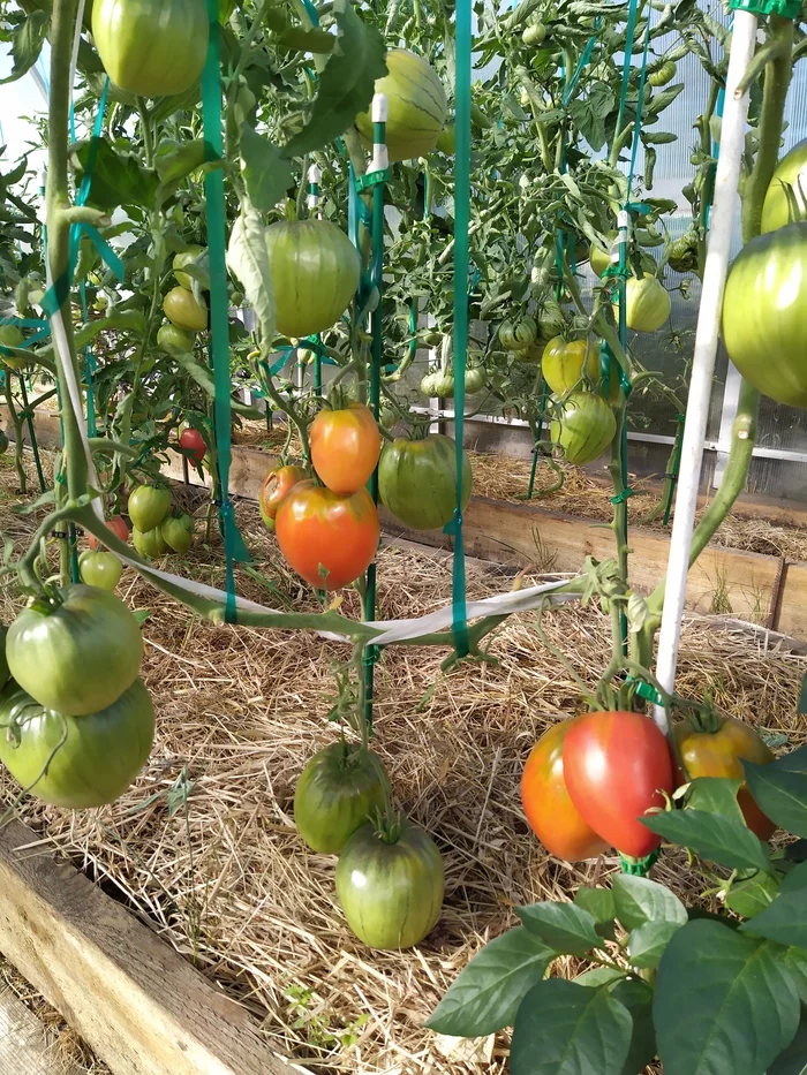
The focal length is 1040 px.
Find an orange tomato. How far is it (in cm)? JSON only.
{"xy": [556, 801], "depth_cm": 69.7}
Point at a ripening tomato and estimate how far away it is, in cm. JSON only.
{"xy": [618, 776], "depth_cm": 62.7}
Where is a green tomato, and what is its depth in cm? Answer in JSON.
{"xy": [75, 650], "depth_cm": 58.6}
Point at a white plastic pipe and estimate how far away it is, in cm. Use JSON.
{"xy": [706, 351], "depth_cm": 61.6}
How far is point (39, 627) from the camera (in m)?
0.594
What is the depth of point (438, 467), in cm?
84.4
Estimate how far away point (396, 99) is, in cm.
71.0
